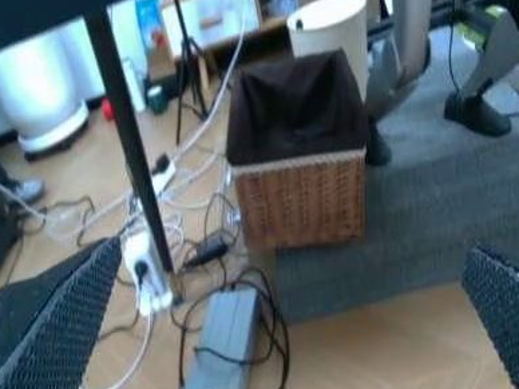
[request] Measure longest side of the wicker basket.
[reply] It comes to about 11.9 in.
